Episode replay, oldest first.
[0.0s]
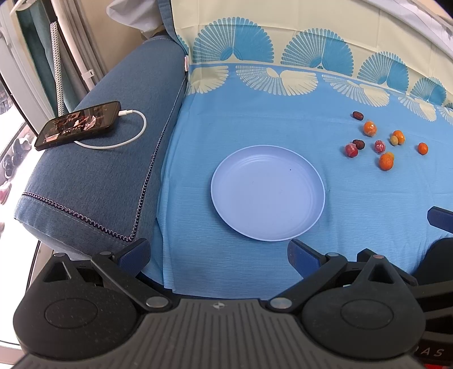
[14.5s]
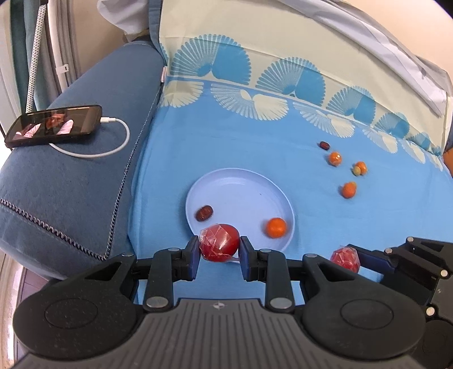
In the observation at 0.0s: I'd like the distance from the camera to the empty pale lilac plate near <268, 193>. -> 371 mm
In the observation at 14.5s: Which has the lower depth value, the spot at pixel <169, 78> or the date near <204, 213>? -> The date near <204, 213>
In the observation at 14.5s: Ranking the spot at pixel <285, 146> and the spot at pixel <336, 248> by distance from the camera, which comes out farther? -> The spot at pixel <285, 146>
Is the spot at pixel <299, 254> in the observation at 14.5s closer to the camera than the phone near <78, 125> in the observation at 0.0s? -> Nope
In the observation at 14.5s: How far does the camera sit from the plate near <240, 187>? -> 426 mm
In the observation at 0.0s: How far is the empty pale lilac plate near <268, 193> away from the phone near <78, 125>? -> 348 mm
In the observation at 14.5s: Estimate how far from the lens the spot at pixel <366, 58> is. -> 557 mm
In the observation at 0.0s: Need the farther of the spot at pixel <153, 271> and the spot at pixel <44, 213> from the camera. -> The spot at pixel <153, 271>
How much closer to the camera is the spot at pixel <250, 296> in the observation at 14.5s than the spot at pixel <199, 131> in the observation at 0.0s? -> 183 mm
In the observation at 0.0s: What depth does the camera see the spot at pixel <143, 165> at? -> 349 mm
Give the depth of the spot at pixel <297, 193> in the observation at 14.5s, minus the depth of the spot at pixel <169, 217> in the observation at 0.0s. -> 99 mm
